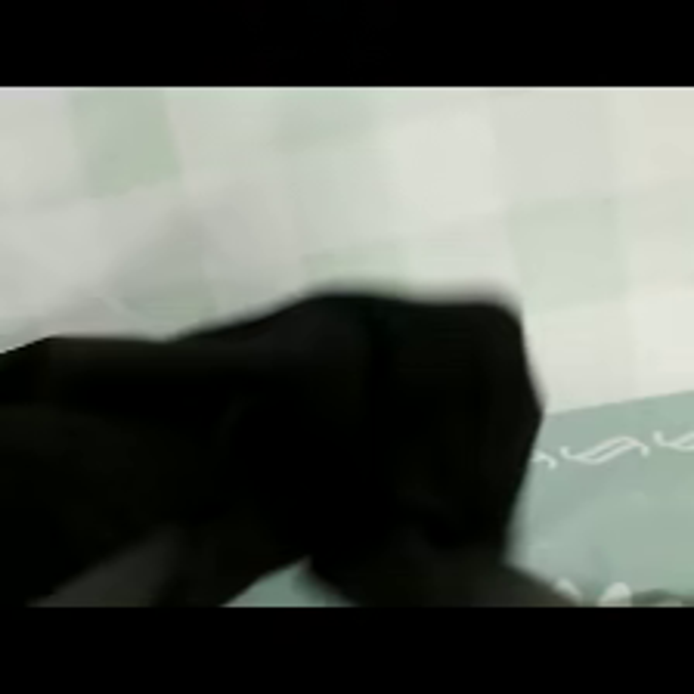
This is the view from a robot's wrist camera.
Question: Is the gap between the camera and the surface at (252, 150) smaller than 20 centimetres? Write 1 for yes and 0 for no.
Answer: 0

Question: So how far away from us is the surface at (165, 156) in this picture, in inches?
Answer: Approximately 11.8 inches.

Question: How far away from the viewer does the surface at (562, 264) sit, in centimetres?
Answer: Maybe 28.9 centimetres.

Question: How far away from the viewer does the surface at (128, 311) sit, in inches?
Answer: Its depth is about 12.6 inches.

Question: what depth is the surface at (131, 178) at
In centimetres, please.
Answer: It's about 30.7 centimetres away.

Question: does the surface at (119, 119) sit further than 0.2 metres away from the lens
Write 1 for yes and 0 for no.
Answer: 1

